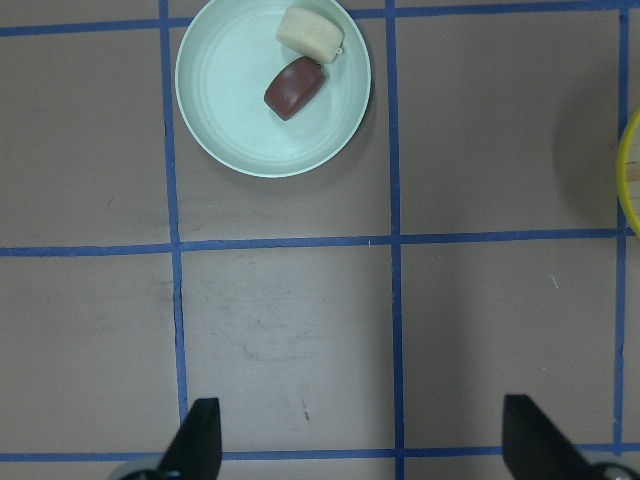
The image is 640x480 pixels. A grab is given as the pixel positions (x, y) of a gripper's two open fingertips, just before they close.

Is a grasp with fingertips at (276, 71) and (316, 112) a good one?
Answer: Yes

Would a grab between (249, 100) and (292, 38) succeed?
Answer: No

